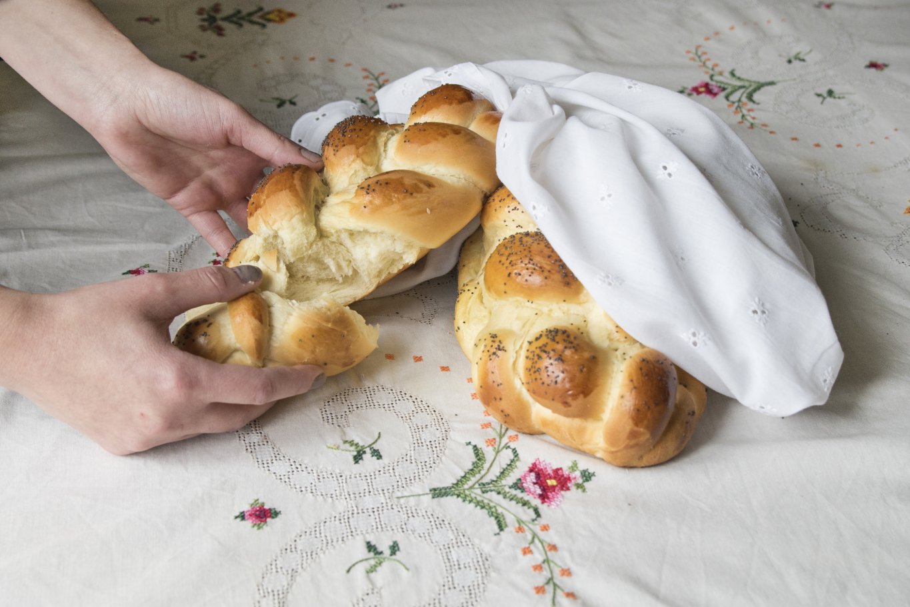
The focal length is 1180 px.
The white embroidered cloth seen at (x=651, y=220) is at a depth of 0.753 m.
